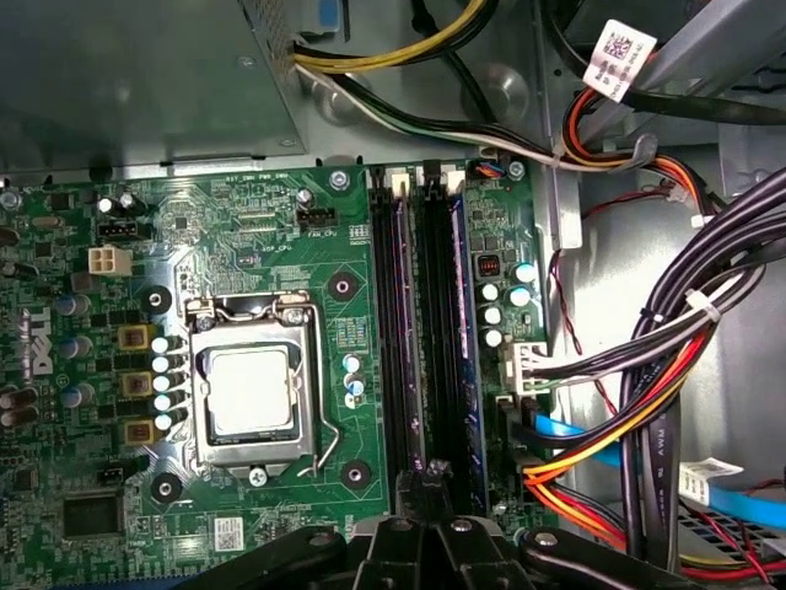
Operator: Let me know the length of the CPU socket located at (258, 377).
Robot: 7.1cm
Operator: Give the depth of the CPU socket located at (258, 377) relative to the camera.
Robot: 18.9cm
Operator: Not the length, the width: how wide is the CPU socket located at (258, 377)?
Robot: 5.0cm
